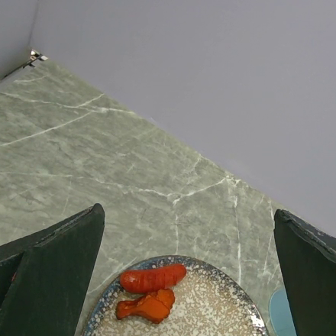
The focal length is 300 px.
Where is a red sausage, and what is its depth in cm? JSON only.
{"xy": [153, 278], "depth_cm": 36.6}
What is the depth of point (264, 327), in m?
0.437
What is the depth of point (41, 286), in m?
0.092
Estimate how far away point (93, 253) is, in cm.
13.7
